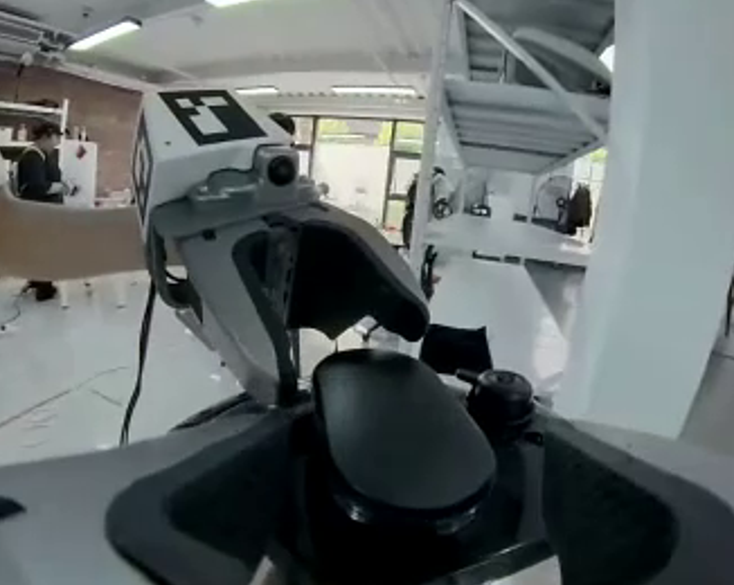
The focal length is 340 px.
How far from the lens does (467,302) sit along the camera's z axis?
1.641 m

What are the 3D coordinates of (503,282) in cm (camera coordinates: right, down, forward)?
(86.1, -5.6, 204.5)

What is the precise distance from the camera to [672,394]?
21.16 inches

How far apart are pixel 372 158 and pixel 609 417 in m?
5.183

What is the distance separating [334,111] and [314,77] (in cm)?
88.4

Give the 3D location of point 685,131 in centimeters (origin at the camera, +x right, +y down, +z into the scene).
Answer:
(57.2, -28.5, 41.4)

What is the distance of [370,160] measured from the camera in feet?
17.028

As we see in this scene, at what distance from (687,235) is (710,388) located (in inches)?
75.68

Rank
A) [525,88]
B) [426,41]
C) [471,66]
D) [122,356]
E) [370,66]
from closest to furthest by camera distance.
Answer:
[525,88] < [471,66] < [122,356] < [426,41] < [370,66]

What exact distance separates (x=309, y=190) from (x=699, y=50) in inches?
29.98

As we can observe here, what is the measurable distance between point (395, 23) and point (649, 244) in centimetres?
347.5

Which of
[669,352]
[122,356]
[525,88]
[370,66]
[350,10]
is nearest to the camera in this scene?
[669,352]

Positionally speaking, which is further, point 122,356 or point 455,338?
point 122,356

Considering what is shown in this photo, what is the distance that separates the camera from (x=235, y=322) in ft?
0.425

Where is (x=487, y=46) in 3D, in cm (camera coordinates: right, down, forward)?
(49.9, -107.1, 119.1)

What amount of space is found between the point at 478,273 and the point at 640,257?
178.7 cm

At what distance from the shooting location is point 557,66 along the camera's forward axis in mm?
751

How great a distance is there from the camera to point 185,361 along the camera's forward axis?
2.090m

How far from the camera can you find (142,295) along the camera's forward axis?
9.915ft

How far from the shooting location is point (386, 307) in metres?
0.187

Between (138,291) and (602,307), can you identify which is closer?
(602,307)

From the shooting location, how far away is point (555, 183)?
14.908ft

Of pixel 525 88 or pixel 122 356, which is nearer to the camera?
pixel 525 88
